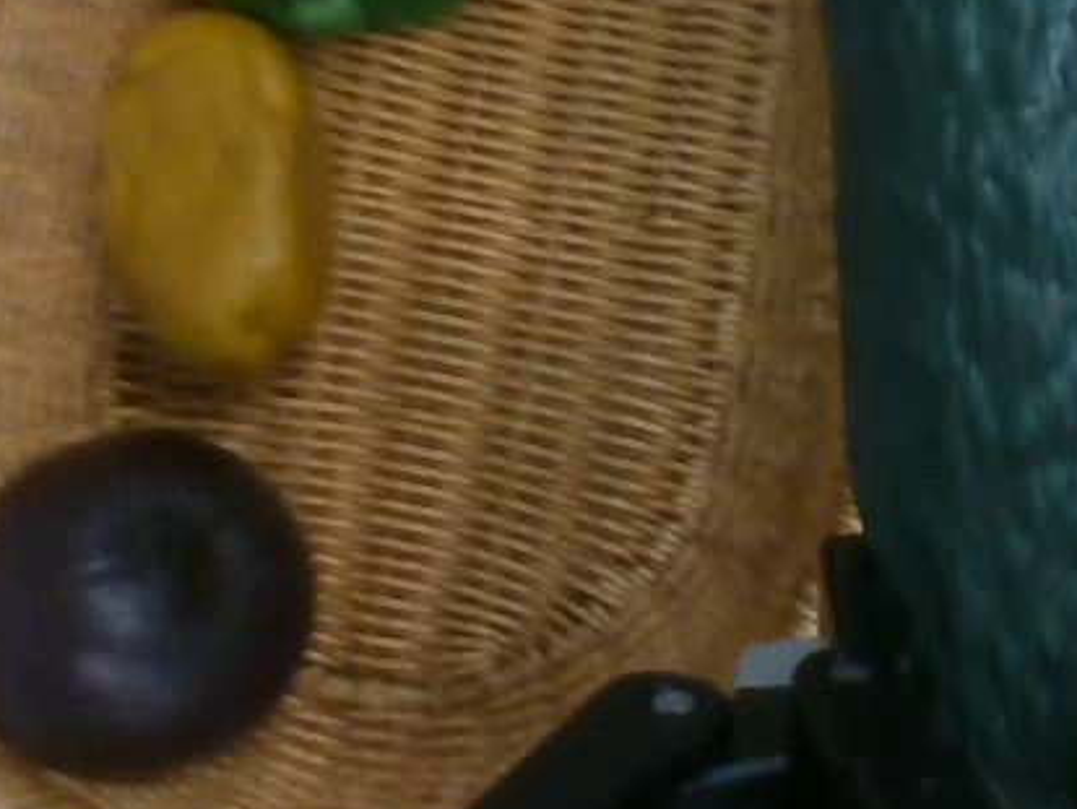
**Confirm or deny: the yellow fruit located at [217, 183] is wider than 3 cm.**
Yes

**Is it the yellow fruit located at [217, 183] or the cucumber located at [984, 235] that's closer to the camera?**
cucumber

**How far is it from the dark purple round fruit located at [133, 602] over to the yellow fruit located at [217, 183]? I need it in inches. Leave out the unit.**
4.0

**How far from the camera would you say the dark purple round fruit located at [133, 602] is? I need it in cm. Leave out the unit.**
35.6

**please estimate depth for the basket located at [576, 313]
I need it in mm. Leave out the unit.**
424

